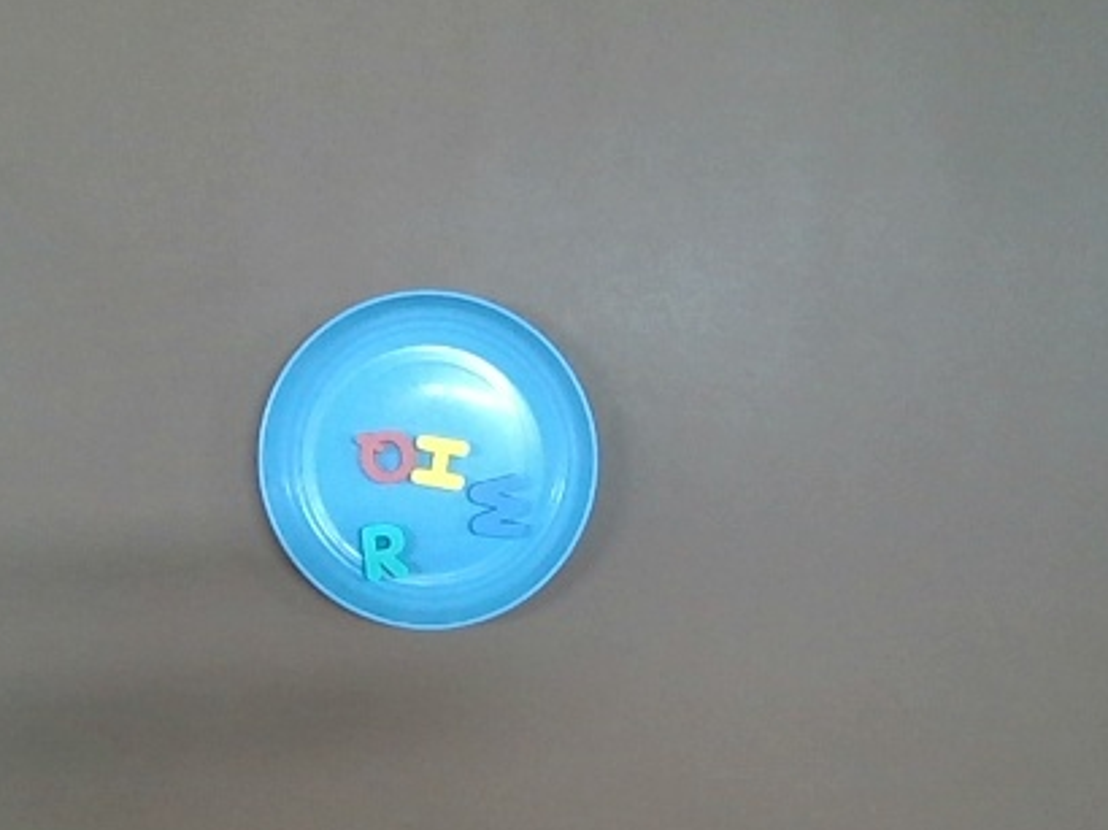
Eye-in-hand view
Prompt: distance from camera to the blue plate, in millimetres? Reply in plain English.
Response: Maybe 626 mm.

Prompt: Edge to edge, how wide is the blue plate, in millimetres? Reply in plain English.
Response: Around 197 mm across.

